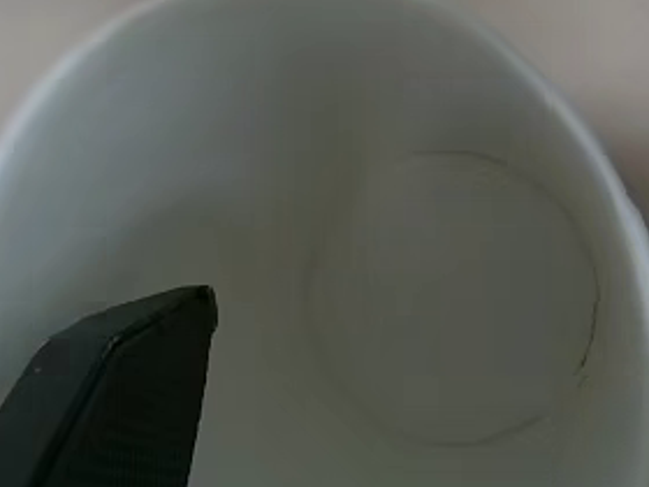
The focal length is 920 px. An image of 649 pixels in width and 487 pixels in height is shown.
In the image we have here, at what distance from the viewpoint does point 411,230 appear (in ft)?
0.49

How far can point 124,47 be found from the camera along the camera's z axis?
0.303 ft

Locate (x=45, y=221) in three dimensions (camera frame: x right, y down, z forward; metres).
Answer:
(-0.029, -0.002, 0.097)

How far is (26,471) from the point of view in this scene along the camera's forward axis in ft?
0.22

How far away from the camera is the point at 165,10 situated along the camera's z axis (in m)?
0.09

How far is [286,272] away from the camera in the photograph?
142 mm

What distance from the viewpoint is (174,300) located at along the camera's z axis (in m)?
0.09

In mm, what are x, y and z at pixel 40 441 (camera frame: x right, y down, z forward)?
(-20, 14, 69)

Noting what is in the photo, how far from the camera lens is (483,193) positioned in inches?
5.87

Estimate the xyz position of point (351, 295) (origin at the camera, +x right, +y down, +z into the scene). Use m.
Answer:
(0.005, 0.008, 0.147)

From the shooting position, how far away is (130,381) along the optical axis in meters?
0.08

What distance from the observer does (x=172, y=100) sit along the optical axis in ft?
0.32
